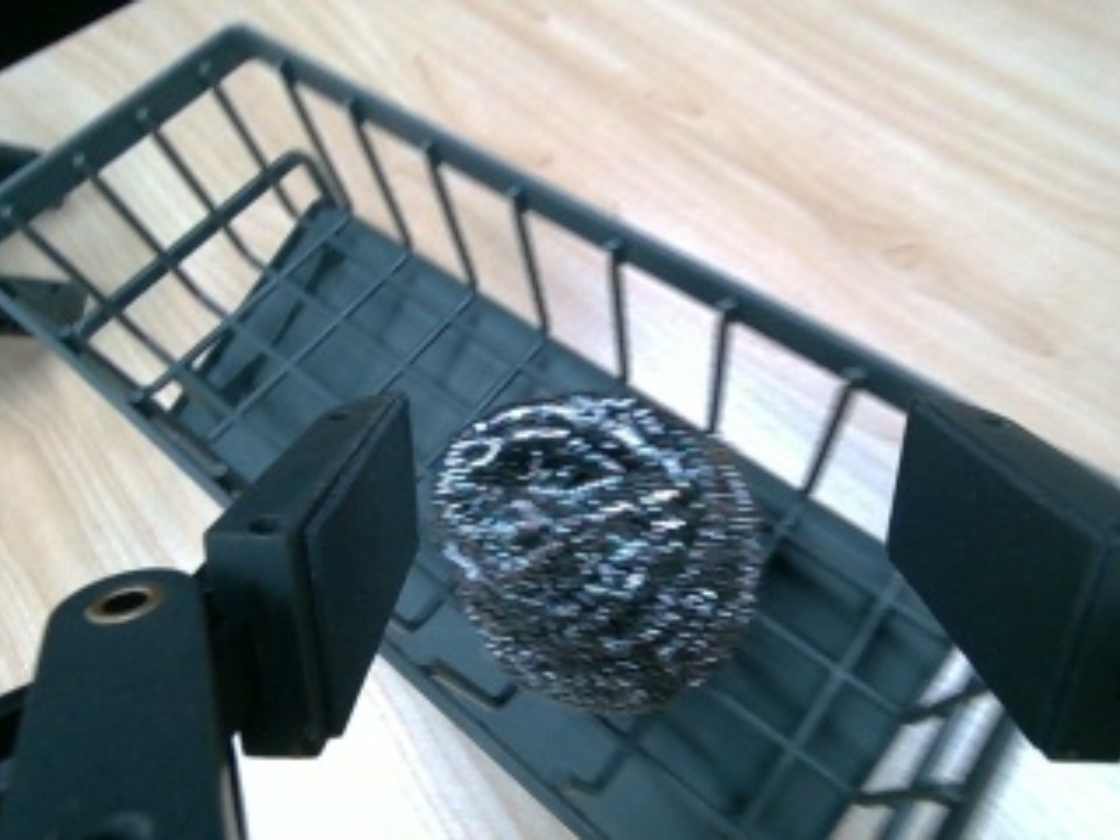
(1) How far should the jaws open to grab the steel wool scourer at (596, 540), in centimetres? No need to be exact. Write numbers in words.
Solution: five centimetres
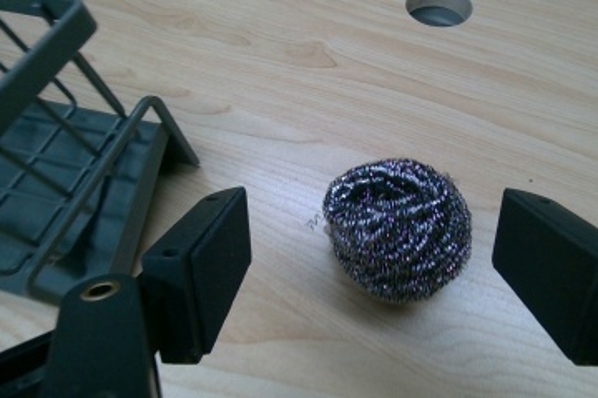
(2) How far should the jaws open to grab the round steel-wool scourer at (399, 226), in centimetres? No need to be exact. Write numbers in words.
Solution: six centimetres
